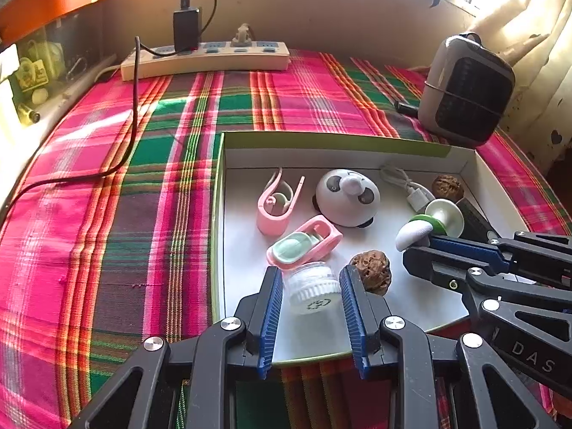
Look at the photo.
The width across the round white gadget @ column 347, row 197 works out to 0.044 meters.
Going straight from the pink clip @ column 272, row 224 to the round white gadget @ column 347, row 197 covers 0.053 meters.
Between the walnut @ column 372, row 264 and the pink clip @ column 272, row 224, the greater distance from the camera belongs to the pink clip.
